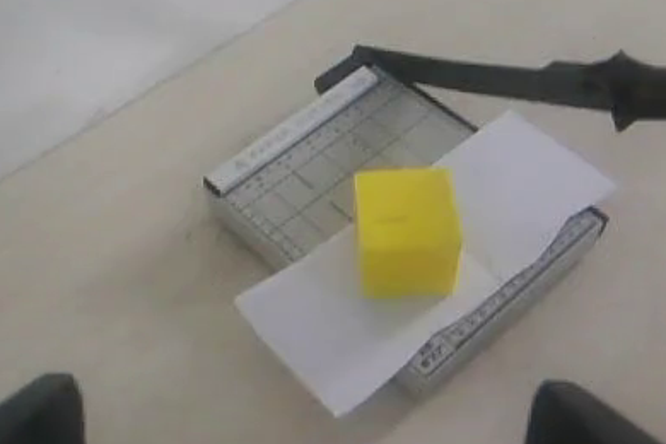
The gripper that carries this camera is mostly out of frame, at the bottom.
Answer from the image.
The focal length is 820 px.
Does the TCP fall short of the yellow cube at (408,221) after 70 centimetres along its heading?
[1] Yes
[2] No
2
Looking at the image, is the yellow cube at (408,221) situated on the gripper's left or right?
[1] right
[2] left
1
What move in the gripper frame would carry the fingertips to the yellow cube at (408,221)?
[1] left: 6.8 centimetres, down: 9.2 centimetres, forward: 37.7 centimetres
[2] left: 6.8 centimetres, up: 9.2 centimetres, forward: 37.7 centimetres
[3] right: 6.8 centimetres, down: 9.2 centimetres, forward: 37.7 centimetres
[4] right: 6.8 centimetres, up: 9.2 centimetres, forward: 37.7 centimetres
3
